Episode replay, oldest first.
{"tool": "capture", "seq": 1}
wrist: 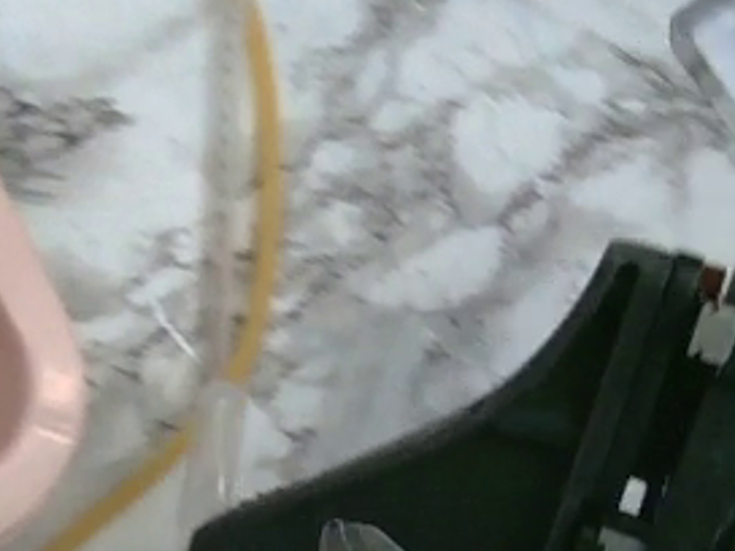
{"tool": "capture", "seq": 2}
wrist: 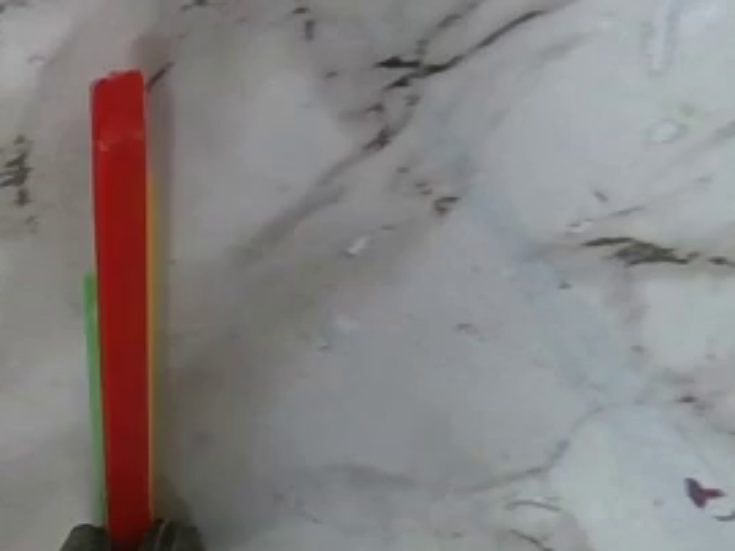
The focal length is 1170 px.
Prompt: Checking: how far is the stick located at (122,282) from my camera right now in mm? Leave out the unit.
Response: 124

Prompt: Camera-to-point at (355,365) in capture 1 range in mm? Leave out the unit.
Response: 427

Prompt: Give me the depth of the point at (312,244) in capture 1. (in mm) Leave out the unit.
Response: 434

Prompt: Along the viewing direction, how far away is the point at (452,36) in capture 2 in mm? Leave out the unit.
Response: 112

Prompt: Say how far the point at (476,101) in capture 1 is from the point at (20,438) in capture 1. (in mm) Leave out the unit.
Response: 343

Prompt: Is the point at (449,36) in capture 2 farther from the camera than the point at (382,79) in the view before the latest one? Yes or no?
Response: no

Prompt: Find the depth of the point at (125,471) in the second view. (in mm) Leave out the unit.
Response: 137

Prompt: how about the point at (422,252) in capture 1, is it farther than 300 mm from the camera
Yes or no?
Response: yes

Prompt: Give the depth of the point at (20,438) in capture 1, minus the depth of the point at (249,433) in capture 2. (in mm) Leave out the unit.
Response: 58

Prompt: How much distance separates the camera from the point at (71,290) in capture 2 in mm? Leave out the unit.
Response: 128

